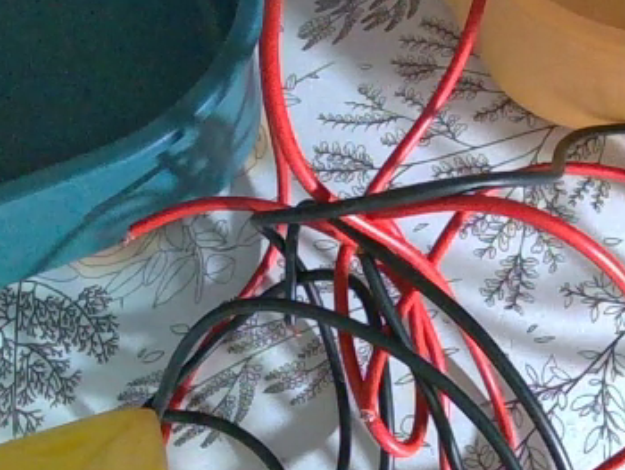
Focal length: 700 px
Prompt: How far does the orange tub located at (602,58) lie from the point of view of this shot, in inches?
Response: 6.1

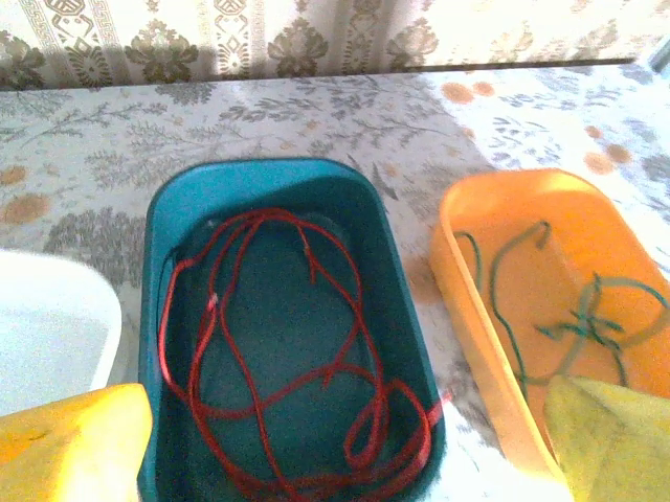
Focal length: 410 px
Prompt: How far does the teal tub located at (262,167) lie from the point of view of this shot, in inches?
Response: 12.1

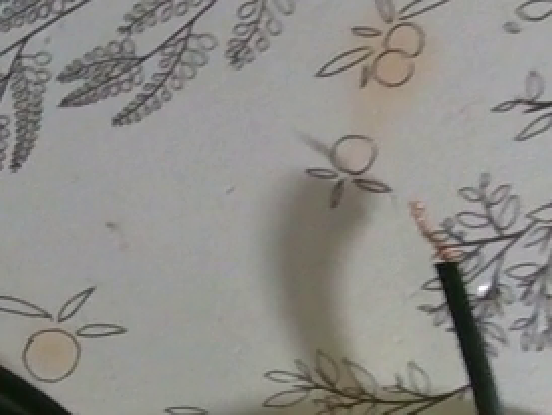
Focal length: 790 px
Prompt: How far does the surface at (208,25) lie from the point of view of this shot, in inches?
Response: 4.3

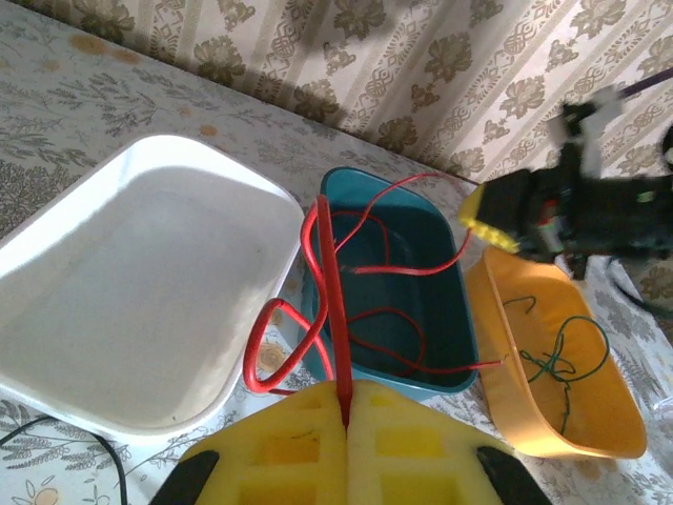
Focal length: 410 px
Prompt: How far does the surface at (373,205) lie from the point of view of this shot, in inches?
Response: 19.3

